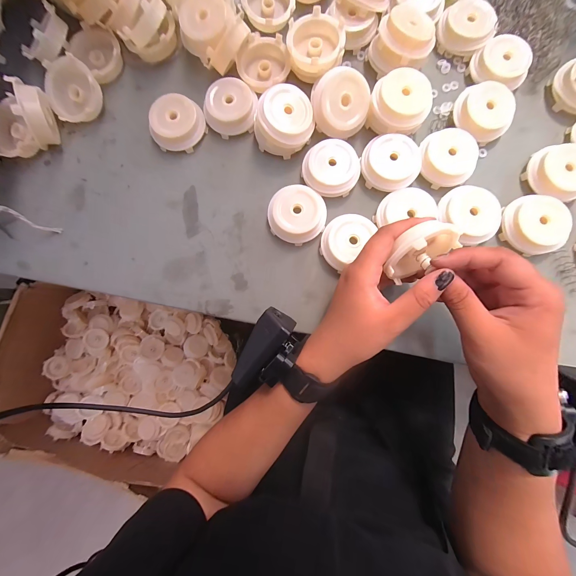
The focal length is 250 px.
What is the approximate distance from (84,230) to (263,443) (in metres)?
0.291

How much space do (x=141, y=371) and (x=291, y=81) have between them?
2.307 ft

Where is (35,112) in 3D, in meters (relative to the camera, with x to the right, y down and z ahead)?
(-0.237, -0.164, 0.238)

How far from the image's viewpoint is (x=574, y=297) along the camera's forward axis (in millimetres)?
253

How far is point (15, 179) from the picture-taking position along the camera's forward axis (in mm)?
275

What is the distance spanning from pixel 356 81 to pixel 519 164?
19.2cm

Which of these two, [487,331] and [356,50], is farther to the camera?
[356,50]

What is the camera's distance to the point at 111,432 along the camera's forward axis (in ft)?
2.191

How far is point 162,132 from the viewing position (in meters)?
0.261

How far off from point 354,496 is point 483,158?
0.387 metres

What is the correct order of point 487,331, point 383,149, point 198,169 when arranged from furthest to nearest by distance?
point 198,169 > point 383,149 > point 487,331

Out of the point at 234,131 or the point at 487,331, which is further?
the point at 234,131

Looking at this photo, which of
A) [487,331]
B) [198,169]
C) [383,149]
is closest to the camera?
[487,331]

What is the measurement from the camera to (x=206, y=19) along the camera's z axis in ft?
0.828

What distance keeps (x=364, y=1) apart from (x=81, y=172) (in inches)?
13.94

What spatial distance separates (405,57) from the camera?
0.840 ft

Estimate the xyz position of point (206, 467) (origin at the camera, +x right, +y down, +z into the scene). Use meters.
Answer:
(-0.082, 0.179, 0.254)

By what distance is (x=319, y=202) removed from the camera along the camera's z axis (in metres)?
0.252

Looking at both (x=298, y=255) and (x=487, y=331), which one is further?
(x=298, y=255)

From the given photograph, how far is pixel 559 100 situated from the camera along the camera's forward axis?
0.879 ft

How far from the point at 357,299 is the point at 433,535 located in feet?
0.877

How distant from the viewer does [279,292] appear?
262 millimetres

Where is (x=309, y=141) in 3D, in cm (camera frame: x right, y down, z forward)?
(2.3, -15.7, 27.2)
